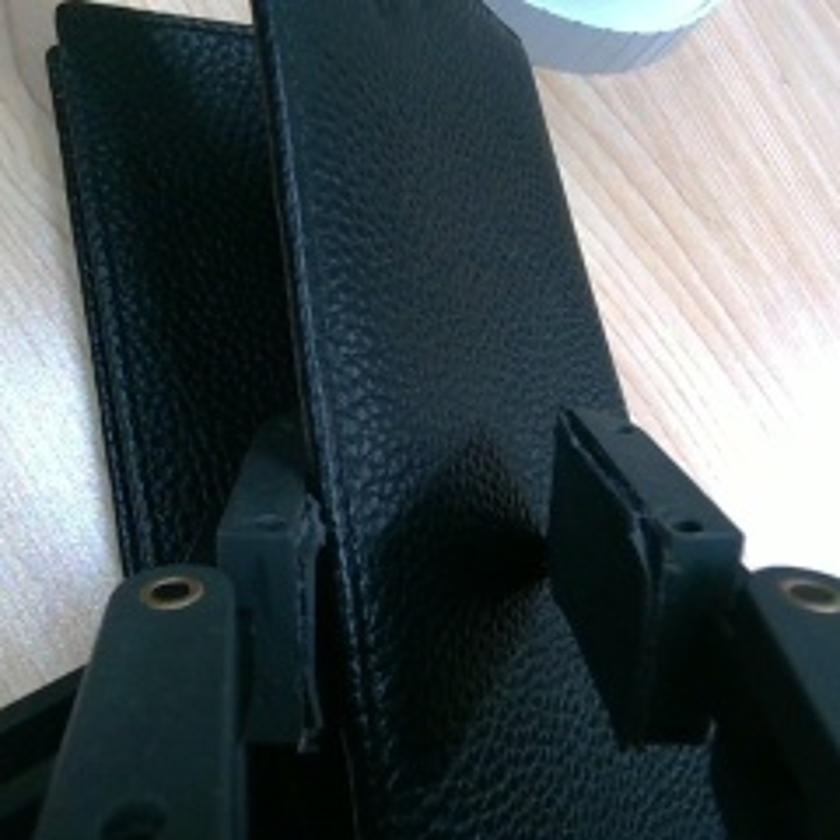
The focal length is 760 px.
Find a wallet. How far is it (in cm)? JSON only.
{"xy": [330, 246], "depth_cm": 9.0}
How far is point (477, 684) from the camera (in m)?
0.085
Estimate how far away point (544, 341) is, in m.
0.122
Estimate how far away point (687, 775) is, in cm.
10.0
